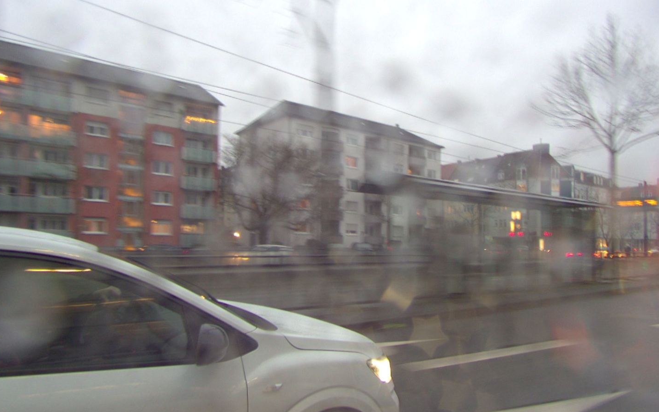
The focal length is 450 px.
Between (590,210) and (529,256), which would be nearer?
(529,256)

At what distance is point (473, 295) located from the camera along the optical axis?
32.5 ft

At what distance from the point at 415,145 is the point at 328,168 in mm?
58505

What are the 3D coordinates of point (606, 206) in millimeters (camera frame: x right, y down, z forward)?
(10265, 56, 17436)

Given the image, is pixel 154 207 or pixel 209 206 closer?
pixel 154 207

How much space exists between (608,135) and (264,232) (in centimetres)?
3345

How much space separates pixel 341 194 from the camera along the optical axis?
55.1 m

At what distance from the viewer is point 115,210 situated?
1517 inches

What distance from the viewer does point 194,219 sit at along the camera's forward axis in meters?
44.0

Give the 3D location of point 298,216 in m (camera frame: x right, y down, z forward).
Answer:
(-3.28, 1.04, 46.81)

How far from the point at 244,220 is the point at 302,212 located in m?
6.70

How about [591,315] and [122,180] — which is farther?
[122,180]

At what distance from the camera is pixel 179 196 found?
138 ft

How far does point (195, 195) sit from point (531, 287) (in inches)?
1477

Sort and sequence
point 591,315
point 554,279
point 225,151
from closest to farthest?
1. point 591,315
2. point 554,279
3. point 225,151

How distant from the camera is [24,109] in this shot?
34480 millimetres

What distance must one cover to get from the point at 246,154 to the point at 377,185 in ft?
129

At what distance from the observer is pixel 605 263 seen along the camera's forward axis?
50.1 ft

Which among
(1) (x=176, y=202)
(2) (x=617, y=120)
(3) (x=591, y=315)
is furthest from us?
(1) (x=176, y=202)

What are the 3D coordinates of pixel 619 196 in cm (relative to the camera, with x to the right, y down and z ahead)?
(1268, -39, 2063)

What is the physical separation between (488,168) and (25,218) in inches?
1427

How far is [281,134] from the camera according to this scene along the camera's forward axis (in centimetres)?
5097

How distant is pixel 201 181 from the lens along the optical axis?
4336 cm
